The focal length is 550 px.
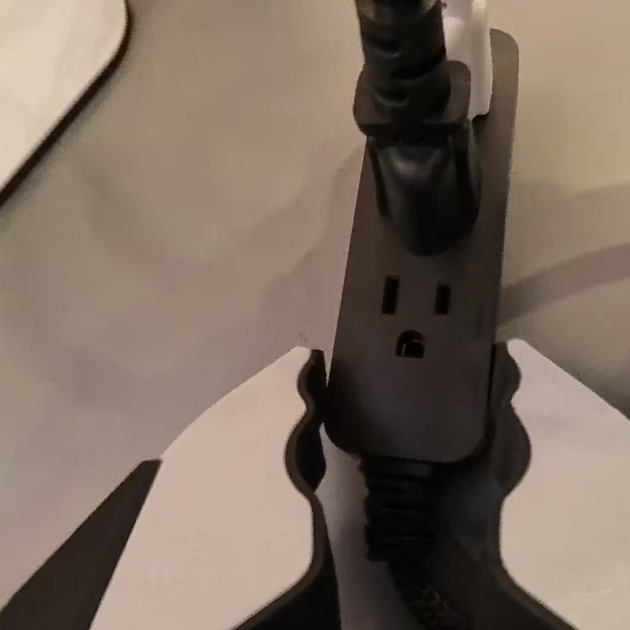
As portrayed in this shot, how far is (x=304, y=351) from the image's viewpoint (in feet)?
0.403

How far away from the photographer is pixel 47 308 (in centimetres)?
18.9

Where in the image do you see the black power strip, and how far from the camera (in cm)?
(421, 308), 13.2 cm

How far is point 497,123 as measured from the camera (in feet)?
0.488

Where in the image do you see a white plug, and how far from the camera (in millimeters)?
(460, 23), 123 millimeters

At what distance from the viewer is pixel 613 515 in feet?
0.230

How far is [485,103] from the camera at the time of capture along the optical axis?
0.144 m

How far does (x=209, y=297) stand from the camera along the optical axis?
177mm

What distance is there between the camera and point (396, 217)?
0.431 ft

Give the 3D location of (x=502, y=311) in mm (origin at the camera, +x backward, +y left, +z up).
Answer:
(-152, -55, 0)

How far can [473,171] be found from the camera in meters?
0.128
